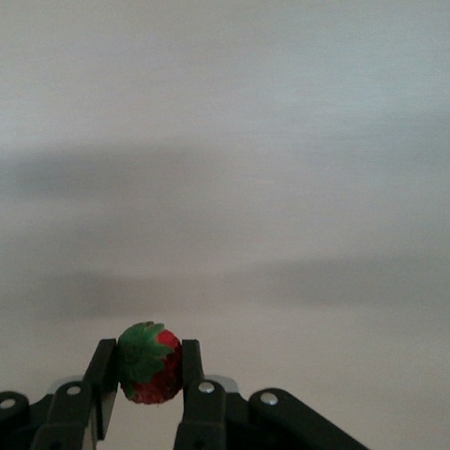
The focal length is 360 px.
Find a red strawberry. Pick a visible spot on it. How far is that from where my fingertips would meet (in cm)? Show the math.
Where the fingertips would meet: at (149, 358), depth ≈ 16.4 cm
Red strawberry: at (148, 347), depth ≈ 14.3 cm
Forward = object depth - fingertip depth = 14.3 - 16.4 = -2.1 cm
Right of the fingertips ≈ 0.1 cm
Down from the fingertips ≈ -1.2 cm
Straight-line distance = sqrt(forward^2 + right^2 + down^2) = sqrt((-2.1)^2 + 0.1^2 + (-1.2)^2) = 2.4 cm
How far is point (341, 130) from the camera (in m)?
0.22
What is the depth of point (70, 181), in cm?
23.9
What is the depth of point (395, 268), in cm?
23.7
